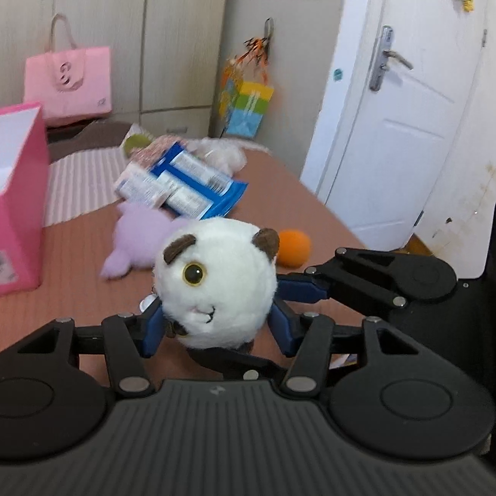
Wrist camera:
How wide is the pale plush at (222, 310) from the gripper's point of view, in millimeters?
Best guess: 55 millimeters.
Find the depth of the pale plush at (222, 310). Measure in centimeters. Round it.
It's roughly 12 centimeters from the lens.
